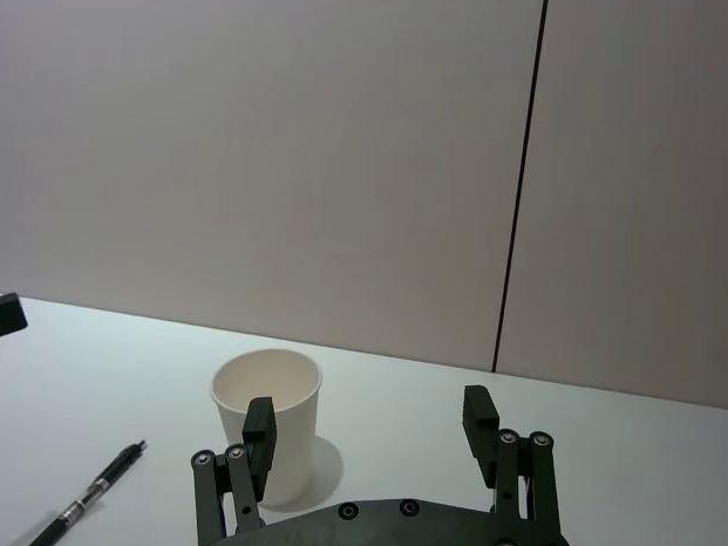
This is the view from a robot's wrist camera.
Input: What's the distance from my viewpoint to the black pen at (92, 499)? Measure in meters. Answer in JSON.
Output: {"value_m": 0.400}
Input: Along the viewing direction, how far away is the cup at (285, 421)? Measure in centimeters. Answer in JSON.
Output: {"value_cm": 36.1}
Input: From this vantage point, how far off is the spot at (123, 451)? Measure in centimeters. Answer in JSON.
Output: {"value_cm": 43.9}
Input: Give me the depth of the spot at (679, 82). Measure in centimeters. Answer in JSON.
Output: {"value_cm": 39.8}
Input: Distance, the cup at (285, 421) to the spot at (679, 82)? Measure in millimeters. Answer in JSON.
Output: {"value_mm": 438}
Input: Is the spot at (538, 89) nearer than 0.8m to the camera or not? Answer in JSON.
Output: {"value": true}
